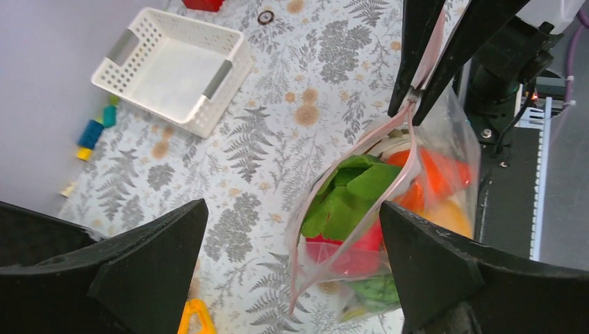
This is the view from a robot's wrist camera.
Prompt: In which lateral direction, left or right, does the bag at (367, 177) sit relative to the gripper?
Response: Right

